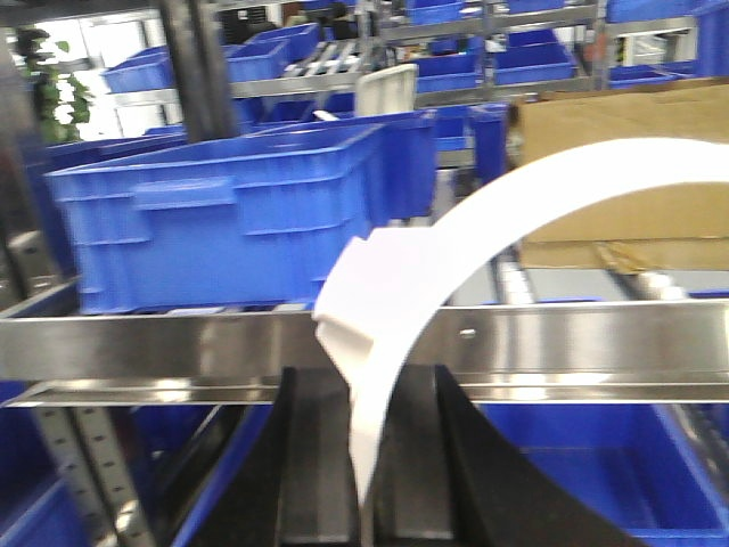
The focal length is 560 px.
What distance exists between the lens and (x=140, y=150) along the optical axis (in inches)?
42.76

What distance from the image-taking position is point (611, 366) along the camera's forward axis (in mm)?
503

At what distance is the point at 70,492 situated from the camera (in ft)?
2.71

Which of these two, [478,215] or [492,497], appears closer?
[492,497]

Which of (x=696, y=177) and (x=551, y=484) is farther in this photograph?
(x=696, y=177)

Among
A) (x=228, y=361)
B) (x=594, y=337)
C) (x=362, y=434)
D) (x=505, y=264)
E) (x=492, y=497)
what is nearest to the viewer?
(x=492, y=497)

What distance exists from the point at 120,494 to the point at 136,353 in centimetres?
37.4

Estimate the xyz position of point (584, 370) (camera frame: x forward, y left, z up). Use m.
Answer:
(0.508, -0.201, -0.104)

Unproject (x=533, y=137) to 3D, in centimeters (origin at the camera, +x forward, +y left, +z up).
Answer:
(62.4, -19.1, 13.1)

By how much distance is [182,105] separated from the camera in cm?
105.1

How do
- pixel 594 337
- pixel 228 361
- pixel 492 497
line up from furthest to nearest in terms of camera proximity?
pixel 228 361 > pixel 594 337 > pixel 492 497

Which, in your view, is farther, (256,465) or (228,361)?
(228,361)

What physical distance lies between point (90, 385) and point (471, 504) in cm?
61.2

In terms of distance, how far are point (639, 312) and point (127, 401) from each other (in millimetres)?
504

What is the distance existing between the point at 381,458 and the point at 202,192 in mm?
508

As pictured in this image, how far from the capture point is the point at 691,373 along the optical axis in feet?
1.61

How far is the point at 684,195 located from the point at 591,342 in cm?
21.6

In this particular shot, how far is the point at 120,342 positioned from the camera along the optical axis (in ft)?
1.86

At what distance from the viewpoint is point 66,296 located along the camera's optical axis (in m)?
0.67

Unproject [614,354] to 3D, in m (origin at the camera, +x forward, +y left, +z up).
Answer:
(0.499, -0.224, -0.088)

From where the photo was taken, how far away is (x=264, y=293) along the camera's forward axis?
23.88 inches

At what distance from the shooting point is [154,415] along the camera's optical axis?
1072 millimetres

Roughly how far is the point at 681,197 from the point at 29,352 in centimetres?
70.0
